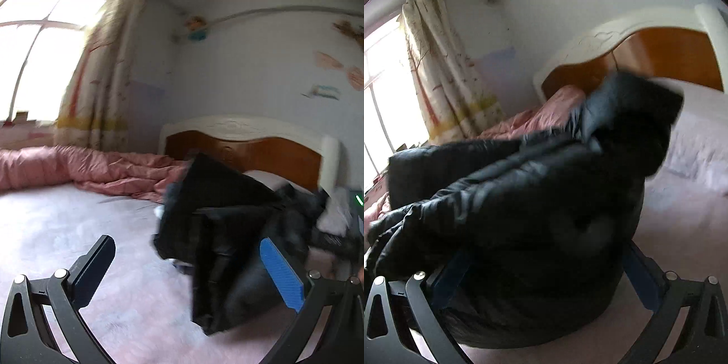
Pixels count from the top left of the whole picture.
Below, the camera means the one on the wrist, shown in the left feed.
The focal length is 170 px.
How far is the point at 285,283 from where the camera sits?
0.07m

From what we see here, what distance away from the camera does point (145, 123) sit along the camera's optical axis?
59.54 inches

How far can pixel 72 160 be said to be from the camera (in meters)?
0.82

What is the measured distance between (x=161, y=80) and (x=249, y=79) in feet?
2.92

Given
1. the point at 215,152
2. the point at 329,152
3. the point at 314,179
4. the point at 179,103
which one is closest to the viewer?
the point at 329,152

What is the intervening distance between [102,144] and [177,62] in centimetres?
120.9

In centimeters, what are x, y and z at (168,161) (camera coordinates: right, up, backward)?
(-8.0, 12.5, -105.7)

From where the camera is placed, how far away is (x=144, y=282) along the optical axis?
282mm

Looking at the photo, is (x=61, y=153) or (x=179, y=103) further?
(x=179, y=103)

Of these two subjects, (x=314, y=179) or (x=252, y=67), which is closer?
(x=314, y=179)

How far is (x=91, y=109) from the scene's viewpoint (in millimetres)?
994

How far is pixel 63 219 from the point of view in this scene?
0.46m

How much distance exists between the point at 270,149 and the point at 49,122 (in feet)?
5.00

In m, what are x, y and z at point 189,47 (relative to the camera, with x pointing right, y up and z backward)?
(0.072, 1.436, -1.423)

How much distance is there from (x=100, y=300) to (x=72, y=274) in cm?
23.0

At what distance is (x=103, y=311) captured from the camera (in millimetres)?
192

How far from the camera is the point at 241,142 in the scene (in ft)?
3.61

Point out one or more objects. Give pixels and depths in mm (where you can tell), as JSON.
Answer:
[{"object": "wall", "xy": [355, 73]}, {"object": "wooden headboard", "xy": [257, 154], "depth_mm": 1026}, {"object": "crumpled pink quilt", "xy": [46, 167], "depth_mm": 733}, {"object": "overexposed window", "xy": [16, 61]}, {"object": "patterned curtain", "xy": [97, 93], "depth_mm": 980}]
